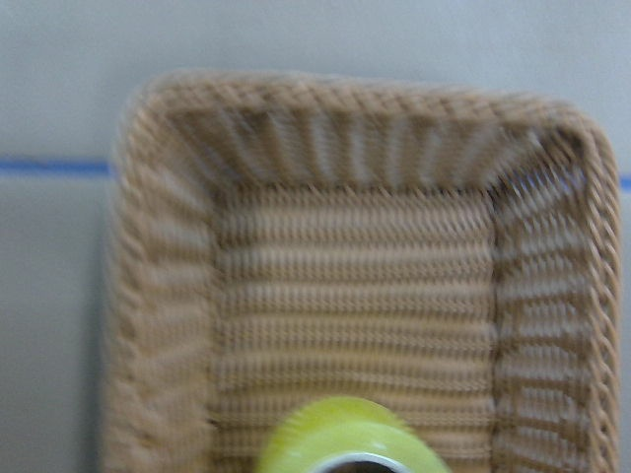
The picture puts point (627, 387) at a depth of 29.0 cm.
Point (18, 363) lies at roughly 25.9 cm from the camera.
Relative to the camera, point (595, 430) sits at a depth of 22.1 cm.
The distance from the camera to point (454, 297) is 27.8 cm.
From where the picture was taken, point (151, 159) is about 22.1 cm away.
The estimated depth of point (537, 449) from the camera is 25.0 cm.
